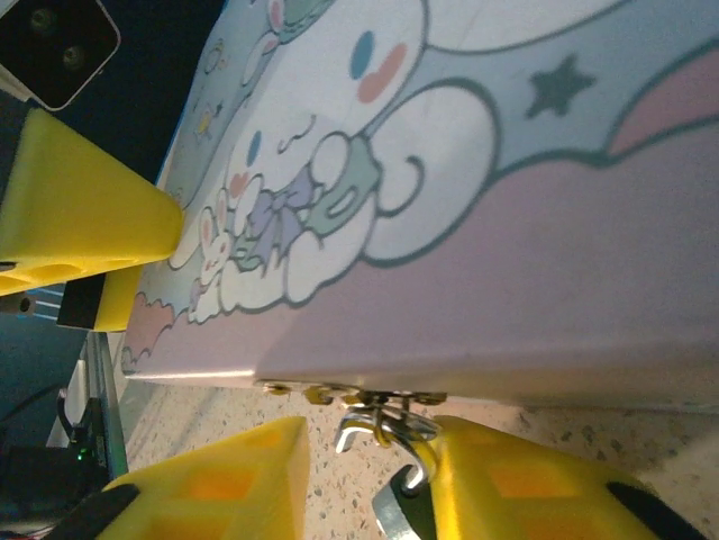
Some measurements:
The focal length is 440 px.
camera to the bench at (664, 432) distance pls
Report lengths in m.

It's 0.085 m away.

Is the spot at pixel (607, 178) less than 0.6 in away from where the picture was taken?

no

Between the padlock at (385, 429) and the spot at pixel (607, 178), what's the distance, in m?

The distance is about 0.064 m.

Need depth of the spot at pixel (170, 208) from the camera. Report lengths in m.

The spot at pixel (170, 208) sits about 0.115 m away.

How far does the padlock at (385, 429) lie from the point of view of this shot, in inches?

I'd say 3.3 in.

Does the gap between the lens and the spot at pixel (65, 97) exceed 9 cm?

yes

